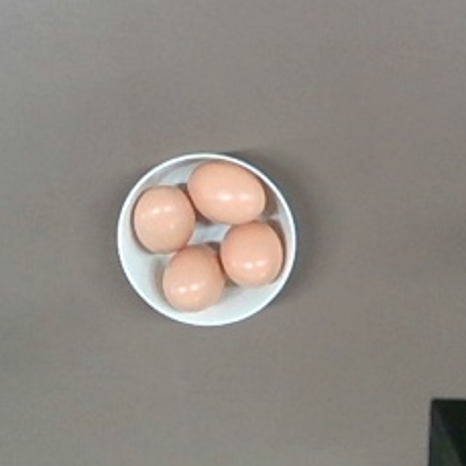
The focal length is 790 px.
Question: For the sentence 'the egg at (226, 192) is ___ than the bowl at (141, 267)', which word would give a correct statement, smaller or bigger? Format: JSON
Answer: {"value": "smaller"}

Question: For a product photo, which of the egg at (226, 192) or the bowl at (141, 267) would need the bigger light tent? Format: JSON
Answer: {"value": "the bowl"}

